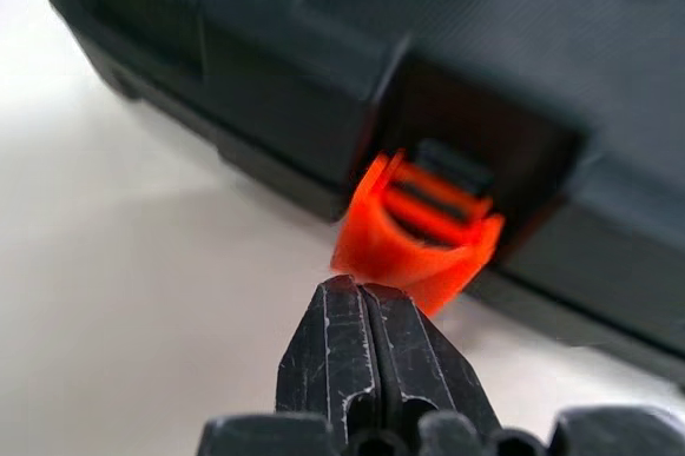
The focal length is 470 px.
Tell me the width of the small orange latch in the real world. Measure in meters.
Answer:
0.03 metres.
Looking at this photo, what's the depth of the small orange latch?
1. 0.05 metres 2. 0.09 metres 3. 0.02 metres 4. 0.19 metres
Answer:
2
